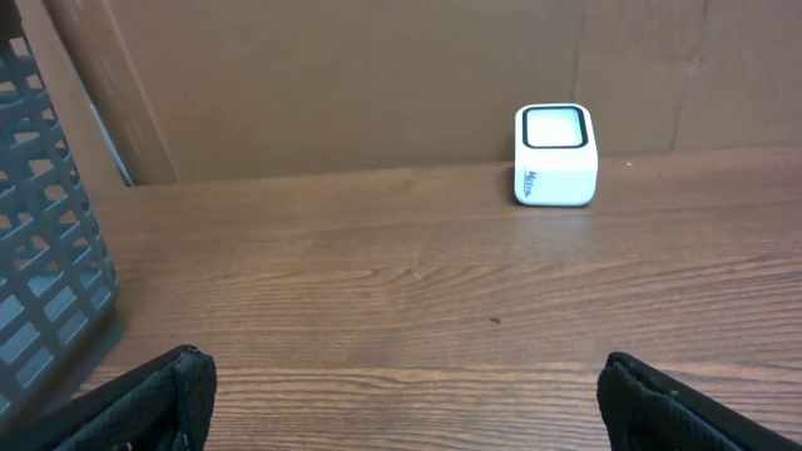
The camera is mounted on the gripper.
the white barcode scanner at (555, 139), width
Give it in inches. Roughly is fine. 3 inches
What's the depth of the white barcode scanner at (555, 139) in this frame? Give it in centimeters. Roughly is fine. 48 centimeters
